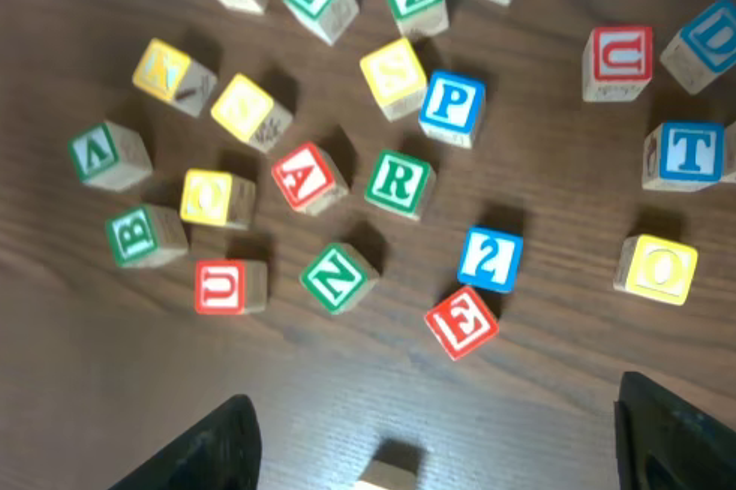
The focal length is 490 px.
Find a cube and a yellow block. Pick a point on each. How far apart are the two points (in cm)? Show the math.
Cube: pixel (718, 38), depth ≈ 24.8 cm
Yellow block: pixel (391, 69), depth ≈ 27.2 cm
Difference across the image ≈ 16.9 cm
Depth difference = 27.2 − 24.8 = 2.4 cm
Distance = √(difference across the image² + depth difference²) = √(16.9² + 2.4²) = 17.1 cm
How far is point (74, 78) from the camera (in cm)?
33.8
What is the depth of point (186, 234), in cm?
31.9
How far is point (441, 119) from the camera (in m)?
0.267
